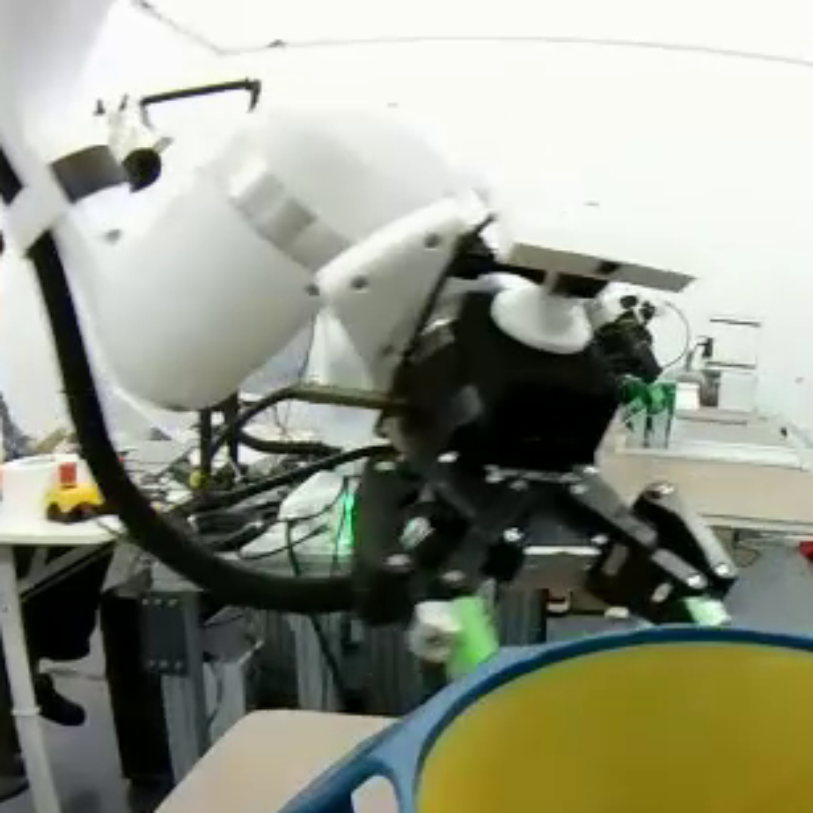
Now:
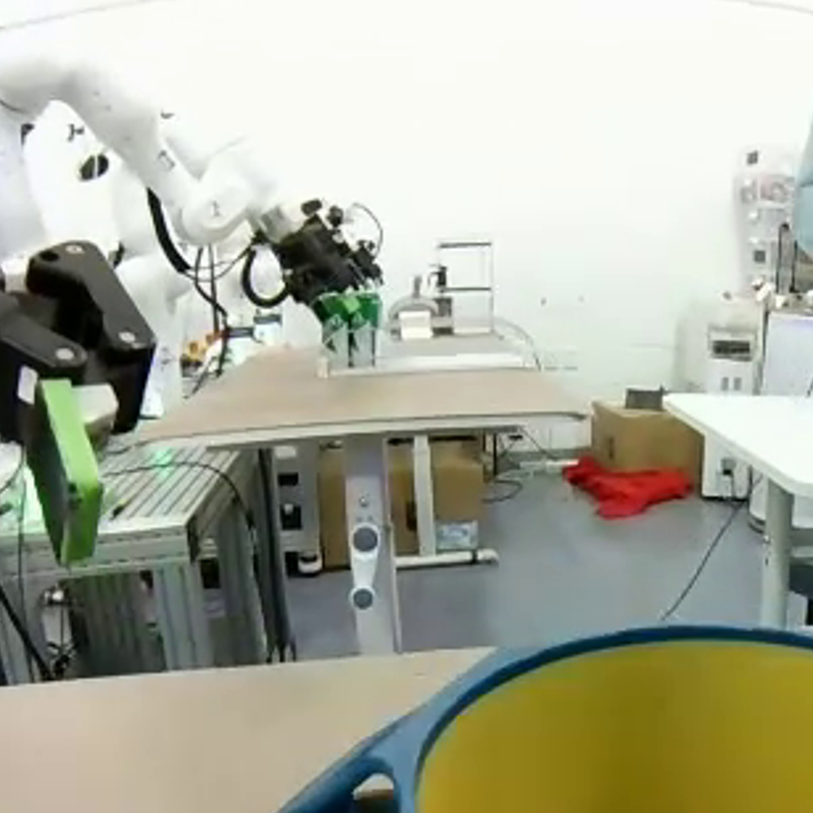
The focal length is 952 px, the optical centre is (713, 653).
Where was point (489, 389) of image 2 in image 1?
[773, 489]
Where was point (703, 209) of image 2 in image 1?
out of view
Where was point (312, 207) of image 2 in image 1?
[629, 301]
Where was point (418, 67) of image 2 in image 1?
[697, 140]
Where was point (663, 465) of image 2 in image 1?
out of view
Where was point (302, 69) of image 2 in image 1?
[584, 129]
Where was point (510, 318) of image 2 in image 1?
[770, 395]
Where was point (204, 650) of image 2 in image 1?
hidden
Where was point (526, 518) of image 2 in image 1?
[765, 591]
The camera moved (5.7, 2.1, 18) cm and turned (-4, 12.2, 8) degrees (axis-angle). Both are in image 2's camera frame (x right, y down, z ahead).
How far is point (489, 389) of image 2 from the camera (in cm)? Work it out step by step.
Match in image 1: (773, 489)
Lens distortion: too large to triangulate
Depth ≈ 135.0 cm
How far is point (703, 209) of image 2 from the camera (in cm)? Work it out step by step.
Match in image 1: out of view, so can't triangulate
Depth ≈ 422.3 cm
